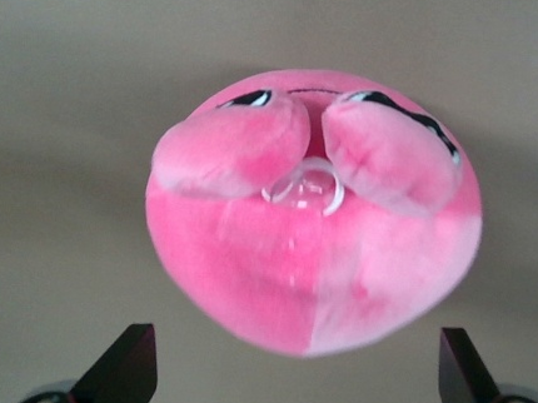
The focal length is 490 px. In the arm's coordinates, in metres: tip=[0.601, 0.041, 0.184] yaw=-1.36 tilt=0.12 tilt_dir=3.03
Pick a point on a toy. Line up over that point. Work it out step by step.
Toy: at (313, 205)
Going straight down, the gripper lands at: (311, 281)
Gap right in the image ≈ 0.001 m
Gap up in the image ≈ 0.035 m
Image right, in the arm's axes = (cos(yaw), sin(yaw)) = (cos(-1.36), sin(-1.36)) = (0.209, -0.978)
Image up, in the arm's axes = (-sin(yaw), cos(yaw)) = (0.978, 0.209)
Move = gap right · image right + gap up · image up = 0.001 · (0.209, -0.978) + 0.035 · (0.978, 0.209) = (0.034, 0.006) m
Goal = tip + move = (0.601, 0.041) + (0.034, 0.006) = (0.635, 0.047) m
Distance to move = √(0.034² + 0.006²) = 0.035 m
Lined up before the move (within 0.02 m)? 0.035 ≥ 0.02, so no
